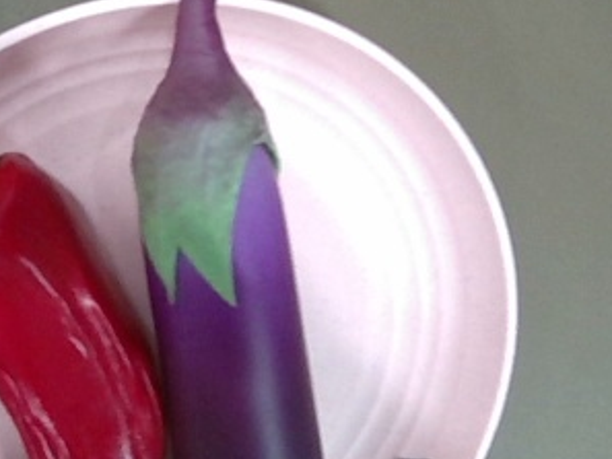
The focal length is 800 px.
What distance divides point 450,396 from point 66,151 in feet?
0.457

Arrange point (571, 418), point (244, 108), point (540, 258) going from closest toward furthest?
1. point (244, 108)
2. point (540, 258)
3. point (571, 418)

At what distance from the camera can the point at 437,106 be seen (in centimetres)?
21.6

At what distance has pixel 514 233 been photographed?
274 mm

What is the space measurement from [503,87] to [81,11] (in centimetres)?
14.1

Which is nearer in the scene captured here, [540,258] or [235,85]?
[235,85]

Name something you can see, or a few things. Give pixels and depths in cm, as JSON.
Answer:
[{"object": "red chili pepper", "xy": [54, 365], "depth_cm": 18.2}, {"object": "plate", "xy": [394, 241], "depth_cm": 24.6}, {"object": "purple eggplant", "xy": [242, 387], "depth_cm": 18.5}]

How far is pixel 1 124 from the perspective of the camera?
0.191 metres

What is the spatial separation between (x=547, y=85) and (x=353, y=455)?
0.135m

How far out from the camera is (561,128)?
272mm

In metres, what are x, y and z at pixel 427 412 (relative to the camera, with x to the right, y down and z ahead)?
(0.038, 0.058, 0.258)

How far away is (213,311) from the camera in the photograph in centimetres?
18.1

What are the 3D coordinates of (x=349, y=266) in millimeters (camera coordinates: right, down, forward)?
(13, 11, 246)

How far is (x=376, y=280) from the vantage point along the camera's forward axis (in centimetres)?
25.0

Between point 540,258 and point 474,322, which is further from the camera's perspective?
point 540,258

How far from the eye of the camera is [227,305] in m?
0.181

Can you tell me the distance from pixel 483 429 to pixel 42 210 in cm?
15.1

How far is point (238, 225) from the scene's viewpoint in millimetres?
178
